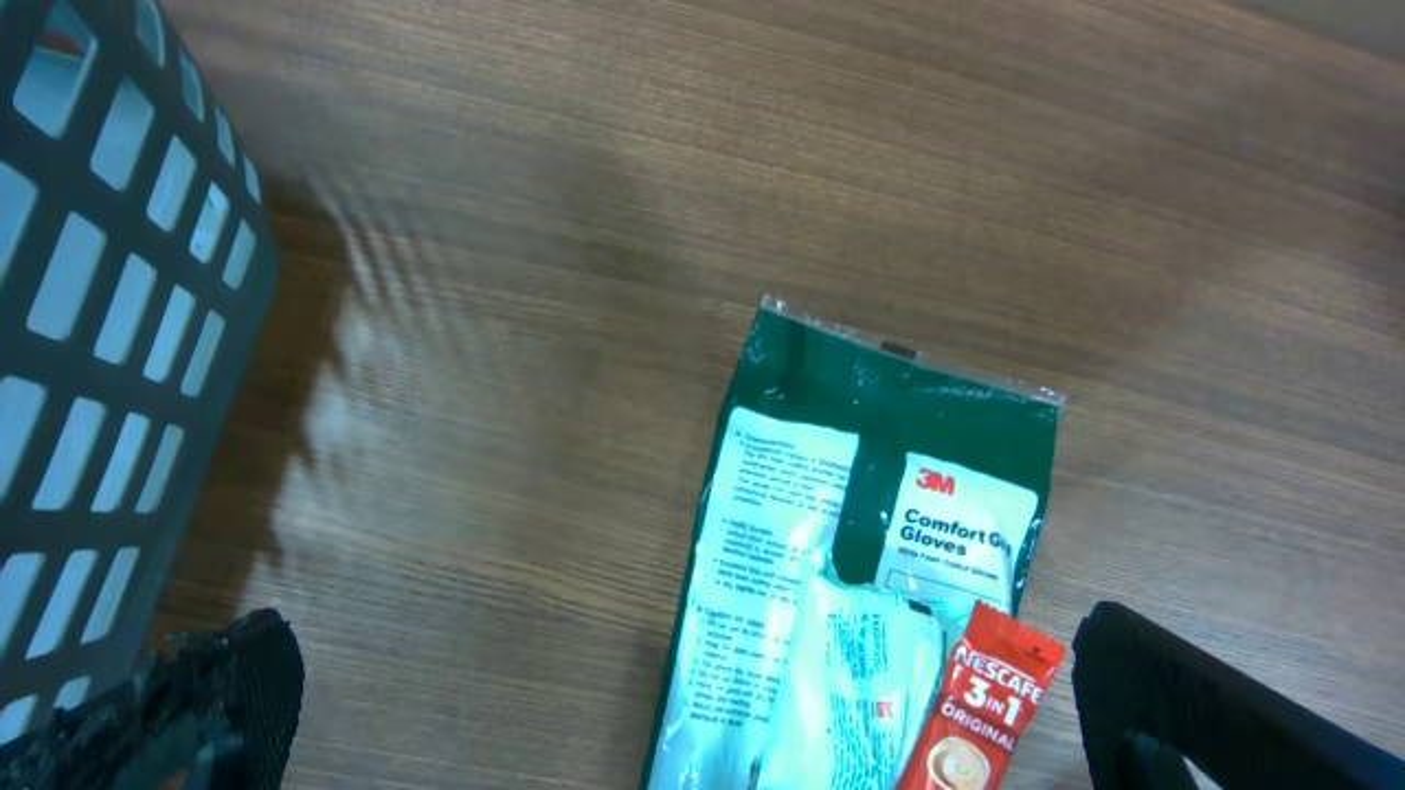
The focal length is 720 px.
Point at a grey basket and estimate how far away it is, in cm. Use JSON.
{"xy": [110, 330], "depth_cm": 17.2}
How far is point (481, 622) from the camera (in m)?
0.264
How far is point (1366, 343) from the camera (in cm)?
34.8
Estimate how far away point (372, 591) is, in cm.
26.1
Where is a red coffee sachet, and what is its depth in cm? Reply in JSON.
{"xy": [980, 703], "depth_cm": 22.9}
